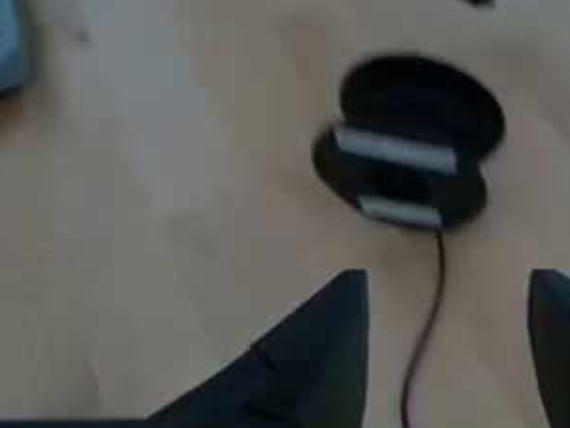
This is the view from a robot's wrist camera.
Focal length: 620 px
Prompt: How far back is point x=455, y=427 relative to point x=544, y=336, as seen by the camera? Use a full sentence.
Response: Point x=455, y=427 is more remote from the camera than point x=544, y=336 by 12.3 centimetres.

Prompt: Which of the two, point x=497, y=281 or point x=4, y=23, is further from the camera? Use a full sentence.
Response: Looking at point x=497, y=281 and point x=4, y=23, the one further back is point x=4, y=23.

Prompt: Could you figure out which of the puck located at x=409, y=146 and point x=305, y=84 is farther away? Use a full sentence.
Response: When the puck located at x=409, y=146 and point x=305, y=84 are compared by camera distance, the farther is point x=305, y=84.

